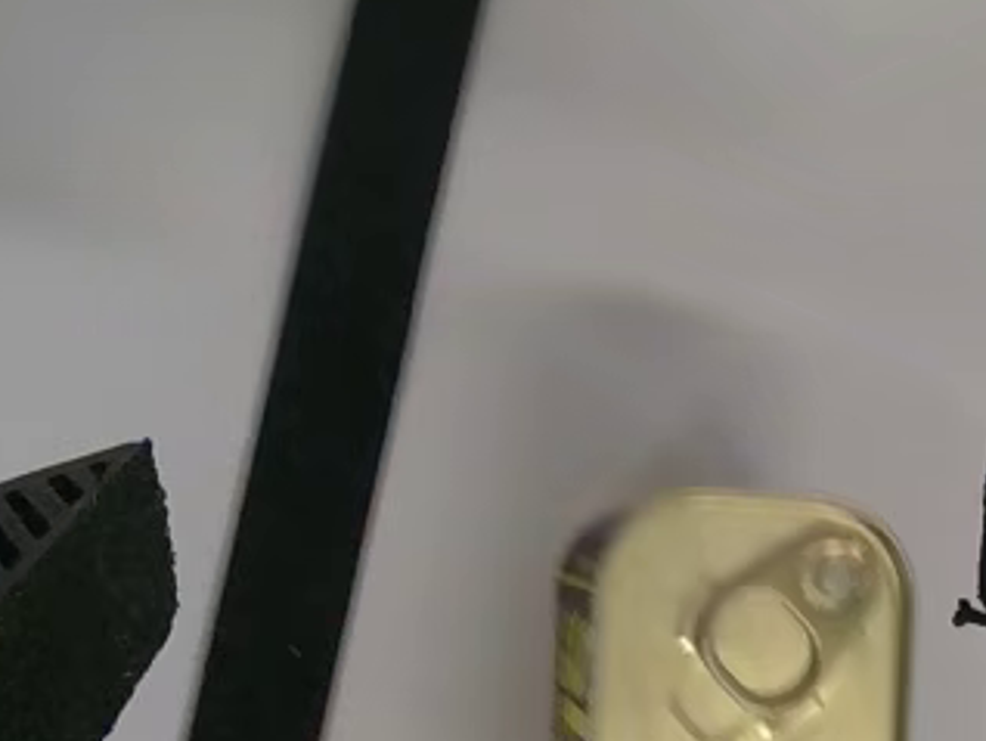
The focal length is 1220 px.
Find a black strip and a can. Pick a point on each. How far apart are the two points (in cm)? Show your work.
Black strip: pixel (314, 469), depth ≈ 23.0 cm
Can: pixel (733, 624), depth ≈ 20.4 cm
Gap across the image ≈ 8.1 cm
Depth gap = 23.0 - 20.4 = 2.6 cm
Distance = sqrt(gap across the image^2 + depth gap^2) = sqrt(8.1^2 + 2.6^2) = 8.5 cm
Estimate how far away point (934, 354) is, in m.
0.263
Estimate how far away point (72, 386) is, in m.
0.222
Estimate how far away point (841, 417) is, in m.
0.258
